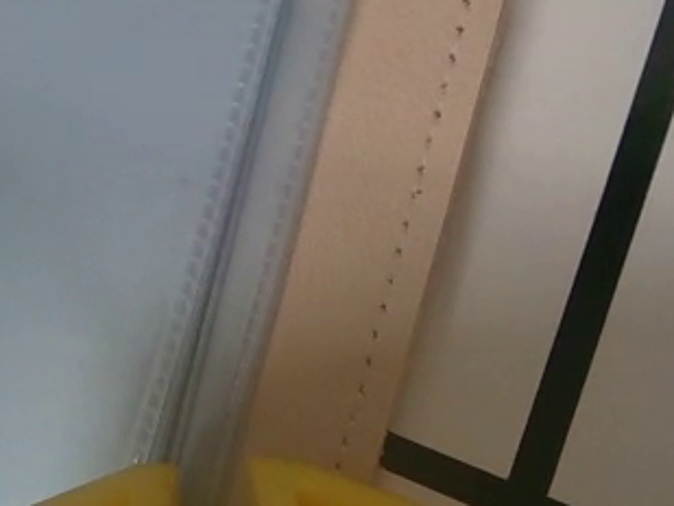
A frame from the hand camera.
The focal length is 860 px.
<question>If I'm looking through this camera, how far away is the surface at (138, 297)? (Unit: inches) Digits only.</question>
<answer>3.7</answer>
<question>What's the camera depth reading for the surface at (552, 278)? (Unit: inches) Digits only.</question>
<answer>3.6</answer>
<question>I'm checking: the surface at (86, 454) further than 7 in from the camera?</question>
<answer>No</answer>
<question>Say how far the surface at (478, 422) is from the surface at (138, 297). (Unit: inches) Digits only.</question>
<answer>1.5</answer>
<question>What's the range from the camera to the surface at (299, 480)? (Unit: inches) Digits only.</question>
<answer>3.4</answer>
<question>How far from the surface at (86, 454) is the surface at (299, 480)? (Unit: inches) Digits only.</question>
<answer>1.0</answer>
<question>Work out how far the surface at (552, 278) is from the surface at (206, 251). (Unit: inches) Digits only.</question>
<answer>1.4</answer>
